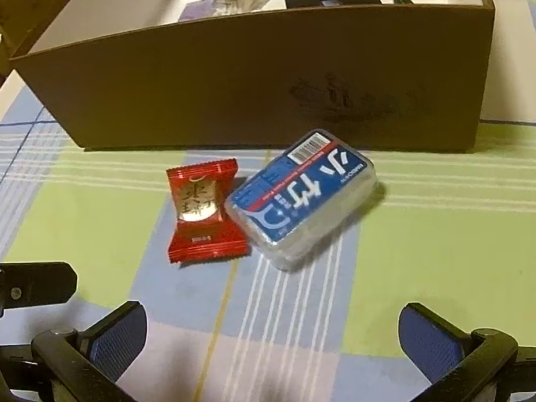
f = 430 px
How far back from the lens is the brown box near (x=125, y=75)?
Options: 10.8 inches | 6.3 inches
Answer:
10.8 inches
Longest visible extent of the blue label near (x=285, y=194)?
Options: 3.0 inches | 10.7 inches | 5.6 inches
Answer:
3.0 inches
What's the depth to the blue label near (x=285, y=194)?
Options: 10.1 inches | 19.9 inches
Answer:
10.1 inches
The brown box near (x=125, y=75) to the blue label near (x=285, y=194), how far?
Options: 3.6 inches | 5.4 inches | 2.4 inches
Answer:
5.4 inches
